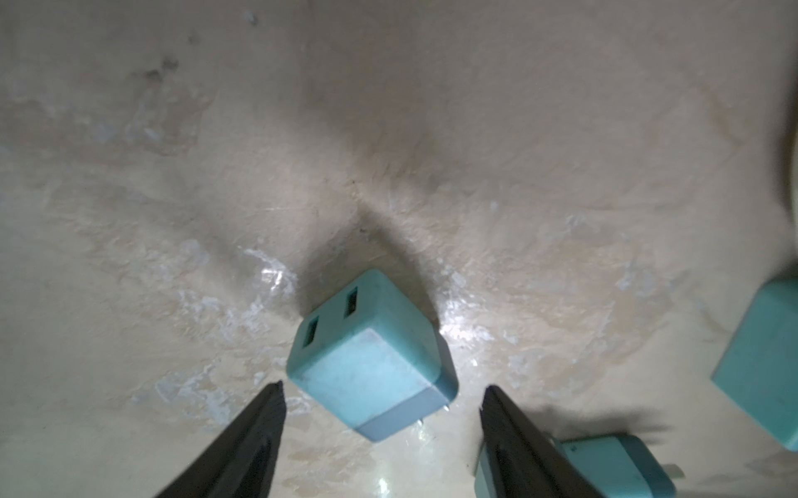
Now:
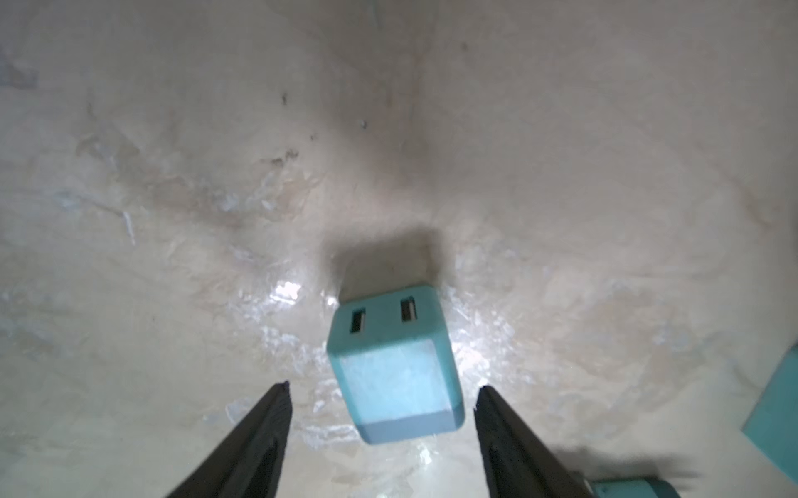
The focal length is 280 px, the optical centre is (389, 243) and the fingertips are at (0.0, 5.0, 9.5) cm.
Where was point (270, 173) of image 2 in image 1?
[148, 91]
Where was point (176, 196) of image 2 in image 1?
[36, 127]
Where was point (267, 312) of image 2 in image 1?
[179, 271]
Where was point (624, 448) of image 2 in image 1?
[592, 404]
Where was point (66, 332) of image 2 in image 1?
out of view
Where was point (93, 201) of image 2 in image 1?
out of view
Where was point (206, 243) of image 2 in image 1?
[88, 187]
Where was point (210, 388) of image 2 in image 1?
[133, 364]
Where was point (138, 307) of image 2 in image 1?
[25, 272]
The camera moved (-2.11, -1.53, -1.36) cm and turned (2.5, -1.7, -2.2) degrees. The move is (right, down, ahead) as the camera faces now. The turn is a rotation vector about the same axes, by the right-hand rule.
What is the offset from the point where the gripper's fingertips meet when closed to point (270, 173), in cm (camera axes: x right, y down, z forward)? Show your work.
Match in image 1: (148, 91)
Lens distortion: small
Corrected for the turn = (148, 91) rotated by (-2.5, 1.7, 2.2) degrees = (173, 101)
Parallax in x = 173 - 270 = -97 px
Pixels from centre = 173 - 389 = -216 px
Depth = (focal length · move right - pixels from centre · move ahead) / parallax = (280 · (-2.11) - (-216) · (-1.36)) / (-97) = (-590.8 - 293.76) / (-97) = -884.56 / (-97) = 9.1 cm
Right of the camera ≈ -3.9 cm
Down from the camera ≈ -2.1 cm
From the fingertips = (right, down, depth) - fingertips = (-3.9, -2.1, 9.1) - (0.0, 5.0, 9.5) = (-3.9, -7.1, -0.4) cm
Would the fingertips close on that exact spot? no
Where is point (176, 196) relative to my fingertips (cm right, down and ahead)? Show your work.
Match in image 1: (36, 127)
Lens distortion: small
Corrected for the turn = (36, 127) rotated by (-2.5, 1.7, 2.2) degrees = (67, 132)
Parallax in x = 67 - 176 = -109 px
Pixels from centre = 67 - 389 = -322 px
Depth = (focal length · move right - pixels from centre · move ahead) / parallax = (280 · (-2.11) - (-322) · (-1.36)) / (-109) = (-590.8 - 437.92) / (-109) = -1028.72 / (-109) = 9.4 cm
Right of the camera = (x - centre x) · depth / focal length = (176 - 389) · 9.4 / 280 = -7.2 cm
Down from the camera = (y - centre y) · depth / focal length = (196 - 243) · 9.4 / 280 = -1.6 cm
From the fingertips = (right, down, depth) - fingertips = (-7.2, -1.6, 9.4) - (0.0, 5.0, 9.5) = (-7.2, -6.6, -0.1) cm
Would the fingertips close on that exact spot? no
